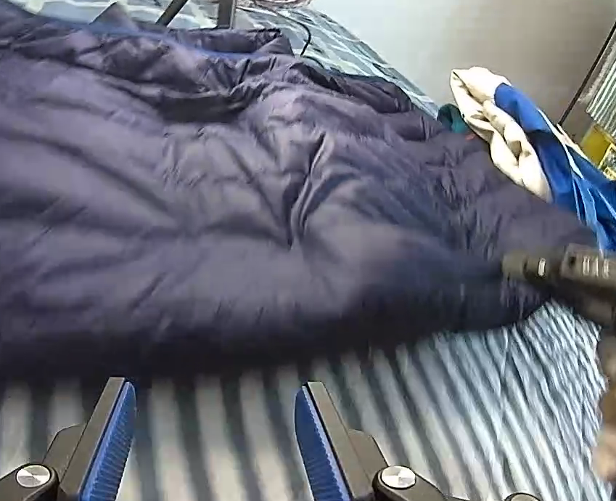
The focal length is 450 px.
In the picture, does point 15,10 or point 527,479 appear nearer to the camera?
point 527,479

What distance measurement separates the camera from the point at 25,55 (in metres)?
0.300

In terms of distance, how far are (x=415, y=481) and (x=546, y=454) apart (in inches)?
10.27

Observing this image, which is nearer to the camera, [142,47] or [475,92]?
[142,47]

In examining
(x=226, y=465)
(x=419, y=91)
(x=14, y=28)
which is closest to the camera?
(x=226, y=465)

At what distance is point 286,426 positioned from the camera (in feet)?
0.611

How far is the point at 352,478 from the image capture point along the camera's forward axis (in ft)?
0.260

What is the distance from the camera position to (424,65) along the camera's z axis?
1782mm

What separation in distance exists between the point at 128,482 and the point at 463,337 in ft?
0.821

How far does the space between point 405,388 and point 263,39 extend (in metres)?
0.380

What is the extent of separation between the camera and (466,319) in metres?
0.302

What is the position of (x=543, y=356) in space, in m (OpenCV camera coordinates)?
(0.216, 0.088, 0.357)

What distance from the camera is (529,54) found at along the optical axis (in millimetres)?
1859

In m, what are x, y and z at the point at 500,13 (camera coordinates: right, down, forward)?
(0.915, -1.040, 1.678)

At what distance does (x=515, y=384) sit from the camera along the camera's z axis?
304 millimetres

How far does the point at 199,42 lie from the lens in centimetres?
43.2

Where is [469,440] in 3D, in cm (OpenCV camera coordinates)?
(10.0, 10.8, 23.8)

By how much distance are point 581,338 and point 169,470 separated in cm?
46.9

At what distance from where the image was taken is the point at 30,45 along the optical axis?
30.0 cm

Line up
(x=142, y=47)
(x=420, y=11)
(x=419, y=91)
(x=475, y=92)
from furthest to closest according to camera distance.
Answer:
(x=420, y=11), (x=419, y=91), (x=475, y=92), (x=142, y=47)

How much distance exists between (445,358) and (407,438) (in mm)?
80

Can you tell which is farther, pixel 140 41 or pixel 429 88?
pixel 429 88

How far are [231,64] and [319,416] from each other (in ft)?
1.218
